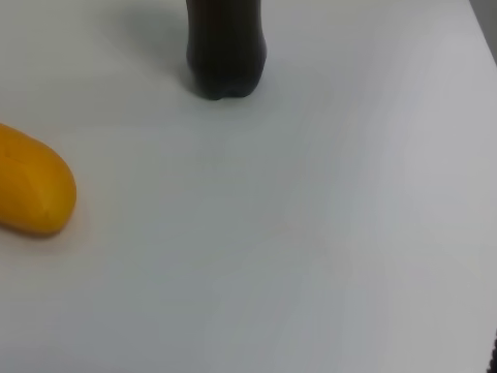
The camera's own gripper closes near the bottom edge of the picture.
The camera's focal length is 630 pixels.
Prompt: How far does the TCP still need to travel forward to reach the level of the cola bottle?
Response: Roughly 37.5 centimetres.

